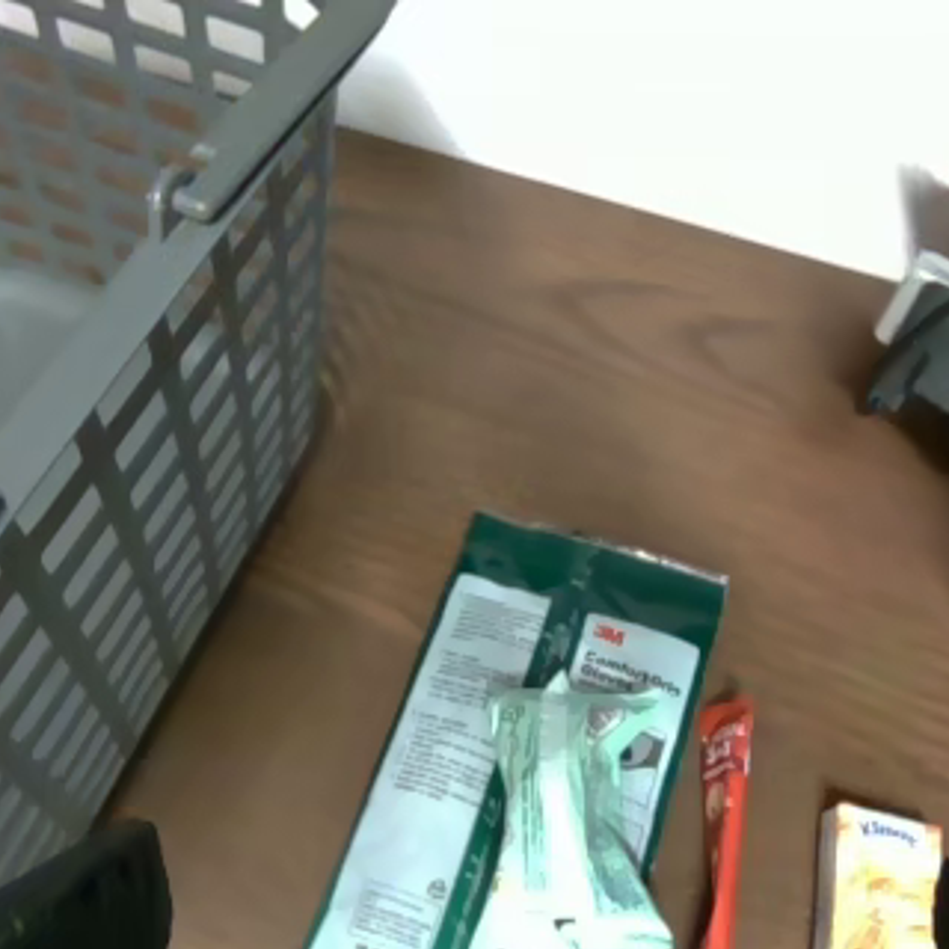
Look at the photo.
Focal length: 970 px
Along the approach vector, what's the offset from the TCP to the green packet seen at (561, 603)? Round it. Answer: Roughly 36 centimetres.
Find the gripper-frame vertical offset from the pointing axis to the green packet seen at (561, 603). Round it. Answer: 18 centimetres down.
